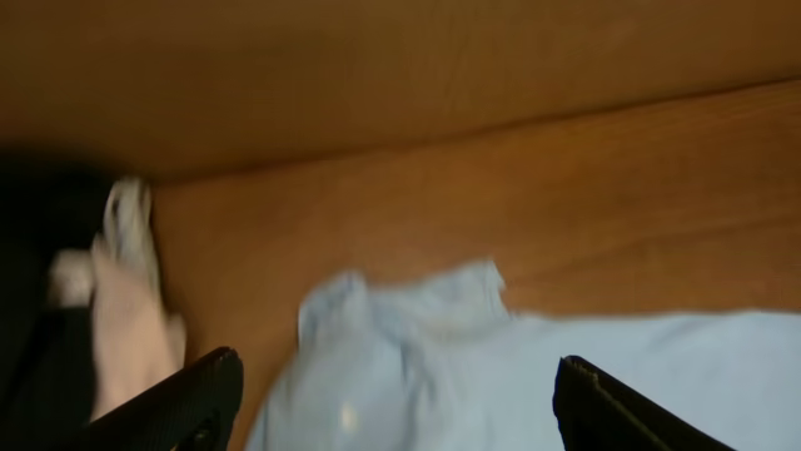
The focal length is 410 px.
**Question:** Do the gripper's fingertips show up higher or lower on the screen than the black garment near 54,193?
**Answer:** Lower.

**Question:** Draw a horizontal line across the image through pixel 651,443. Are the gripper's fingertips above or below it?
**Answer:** Above.

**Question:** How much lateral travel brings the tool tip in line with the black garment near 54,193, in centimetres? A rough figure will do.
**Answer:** 25 cm to the left.

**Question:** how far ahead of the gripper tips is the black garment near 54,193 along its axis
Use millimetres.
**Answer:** About 194 mm.

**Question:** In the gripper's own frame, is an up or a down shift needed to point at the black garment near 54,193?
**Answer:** Down.

